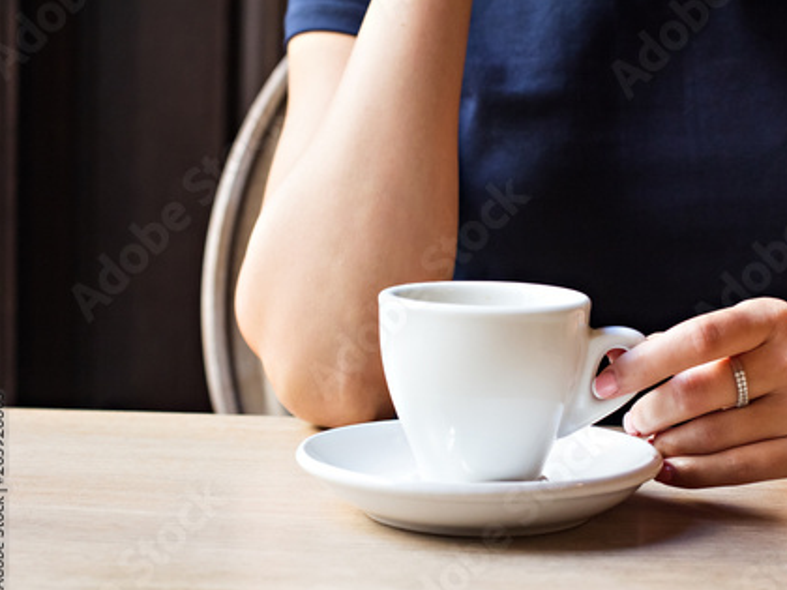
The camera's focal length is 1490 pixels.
Operator: Guess how far the white saucer is from the lens. [m] Digits only.
Robot: 0.569
Operator: Guess how far the white coffee cup is from the lens. [m] Digits only.
Robot: 0.593
Operator: How long is the white saucer in reality, in m? Digits only.
Robot: 0.138
Operator: Can the hand, opened 0.2 m, get around the white coffee cup? (yes/no)
Robot: yes
